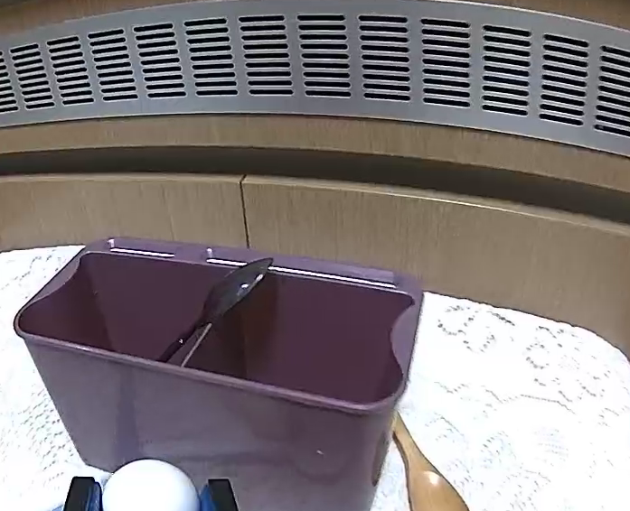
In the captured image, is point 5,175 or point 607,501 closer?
point 607,501

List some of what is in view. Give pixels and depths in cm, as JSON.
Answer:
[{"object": "white ball", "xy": [150, 506], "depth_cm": 10.1}]

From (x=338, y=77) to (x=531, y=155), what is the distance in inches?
5.20

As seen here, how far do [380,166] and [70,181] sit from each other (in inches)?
10.03

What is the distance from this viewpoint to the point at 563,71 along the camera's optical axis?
0.307 metres

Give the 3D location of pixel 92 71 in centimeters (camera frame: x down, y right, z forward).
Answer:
(-14.1, -15.3, 37.1)

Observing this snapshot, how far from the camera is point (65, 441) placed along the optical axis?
30.8cm

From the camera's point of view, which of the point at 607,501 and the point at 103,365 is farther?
the point at 607,501

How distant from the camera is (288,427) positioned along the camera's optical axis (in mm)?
221

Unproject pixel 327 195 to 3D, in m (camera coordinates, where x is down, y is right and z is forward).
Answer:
(-0.042, 0.010, 0.395)

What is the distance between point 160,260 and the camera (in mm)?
291

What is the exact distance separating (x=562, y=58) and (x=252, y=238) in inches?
10.41

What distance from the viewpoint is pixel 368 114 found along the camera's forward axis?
353 mm

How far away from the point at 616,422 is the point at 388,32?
0.921 feet

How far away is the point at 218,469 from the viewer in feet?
0.834

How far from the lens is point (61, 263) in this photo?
45.0 cm

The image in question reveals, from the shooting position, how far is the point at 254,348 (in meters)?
0.301

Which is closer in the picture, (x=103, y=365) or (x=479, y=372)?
(x=103, y=365)
